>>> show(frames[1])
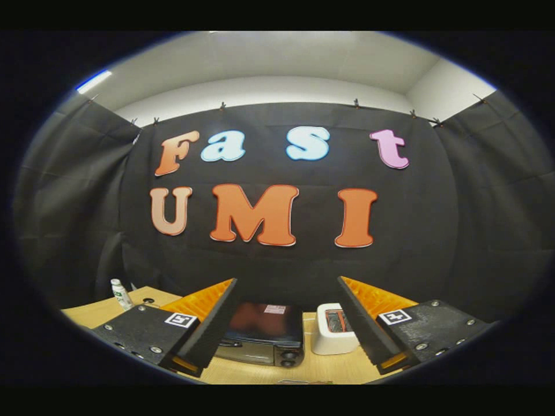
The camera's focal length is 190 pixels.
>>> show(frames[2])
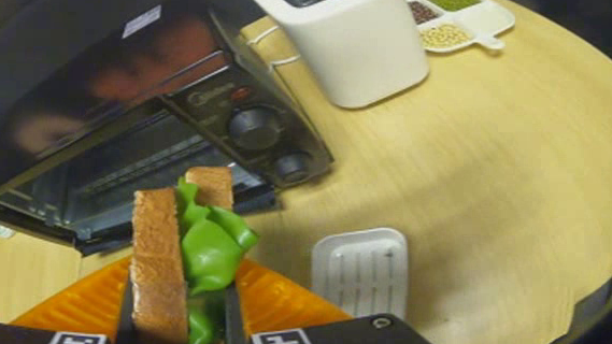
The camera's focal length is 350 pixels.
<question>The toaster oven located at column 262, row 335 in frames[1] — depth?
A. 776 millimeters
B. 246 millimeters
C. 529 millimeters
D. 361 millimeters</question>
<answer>D</answer>
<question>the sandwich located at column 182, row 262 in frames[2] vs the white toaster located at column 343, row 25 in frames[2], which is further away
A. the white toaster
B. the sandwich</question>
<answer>A</answer>
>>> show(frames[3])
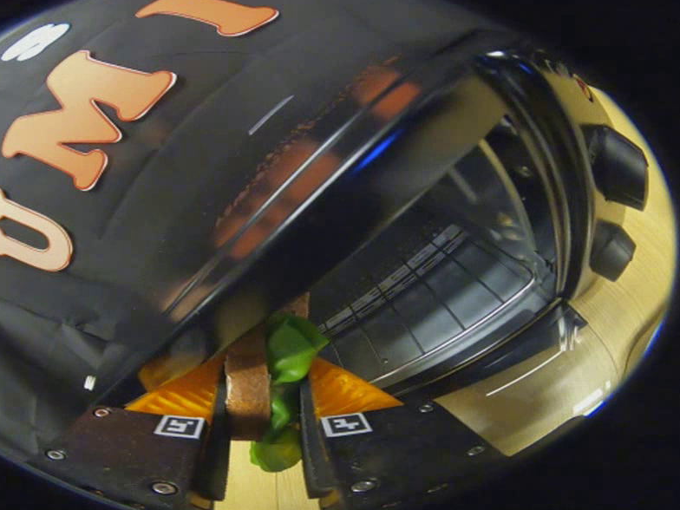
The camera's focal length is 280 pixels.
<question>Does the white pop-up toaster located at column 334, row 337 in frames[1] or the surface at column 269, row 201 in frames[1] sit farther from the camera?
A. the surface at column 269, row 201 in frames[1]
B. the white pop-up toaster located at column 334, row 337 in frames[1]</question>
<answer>A</answer>
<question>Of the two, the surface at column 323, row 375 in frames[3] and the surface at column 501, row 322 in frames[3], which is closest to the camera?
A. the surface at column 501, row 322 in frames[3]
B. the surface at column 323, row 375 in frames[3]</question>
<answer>B</answer>
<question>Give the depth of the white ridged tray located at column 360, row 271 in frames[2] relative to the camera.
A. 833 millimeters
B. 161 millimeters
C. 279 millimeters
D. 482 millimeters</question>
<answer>C</answer>
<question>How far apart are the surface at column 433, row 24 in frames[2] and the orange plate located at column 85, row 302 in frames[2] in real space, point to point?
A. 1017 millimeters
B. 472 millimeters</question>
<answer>B</answer>
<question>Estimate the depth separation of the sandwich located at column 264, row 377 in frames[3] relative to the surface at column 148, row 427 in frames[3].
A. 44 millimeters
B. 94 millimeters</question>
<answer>A</answer>
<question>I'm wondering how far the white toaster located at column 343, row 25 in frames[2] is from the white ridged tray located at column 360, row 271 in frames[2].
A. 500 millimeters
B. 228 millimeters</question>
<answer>B</answer>
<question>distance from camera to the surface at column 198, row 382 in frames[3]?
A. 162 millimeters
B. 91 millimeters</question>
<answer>B</answer>
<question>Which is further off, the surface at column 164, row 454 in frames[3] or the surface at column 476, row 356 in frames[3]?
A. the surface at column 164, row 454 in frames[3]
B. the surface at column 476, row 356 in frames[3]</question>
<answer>B</answer>
